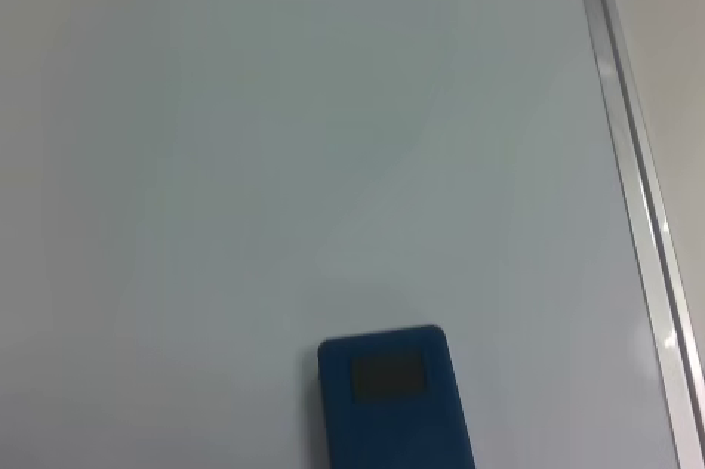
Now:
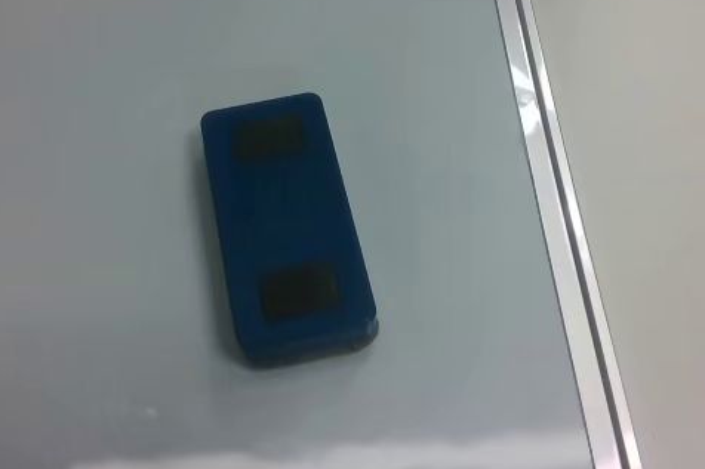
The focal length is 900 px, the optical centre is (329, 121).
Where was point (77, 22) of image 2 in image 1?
[196, 223]
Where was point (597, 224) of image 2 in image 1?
out of view
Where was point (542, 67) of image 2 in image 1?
[681, 304]
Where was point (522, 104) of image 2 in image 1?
[658, 346]
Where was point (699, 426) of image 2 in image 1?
out of view
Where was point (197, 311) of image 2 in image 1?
out of view
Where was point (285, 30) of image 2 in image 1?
[404, 243]
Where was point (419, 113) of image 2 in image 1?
[545, 349]
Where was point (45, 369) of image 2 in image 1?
out of view
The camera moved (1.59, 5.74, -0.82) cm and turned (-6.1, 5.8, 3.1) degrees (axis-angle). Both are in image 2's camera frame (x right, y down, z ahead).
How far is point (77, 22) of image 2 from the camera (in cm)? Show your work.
In image 1: (196, 223)
Lens distortion: small
With the camera's turn undone = (196, 223) rotated by (6.1, -5.8, -3.1) degrees = (106, 137)
Shift in y = 137 - 22 = 115 px
Pixels from centre = 137 - 121 = 16 px
Depth = (focal length × move down - pixels from centre × move ahead) / shift = (900 × 5.74 - 16 × (-0.82)) / 115 = (5166 - (-13.12)) / 115 = 5179.12 / 115 = 45.0 cm
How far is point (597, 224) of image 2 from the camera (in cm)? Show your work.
In image 1: out of view, so can't triangulate
Depth by eye ≈ 40.2 cm
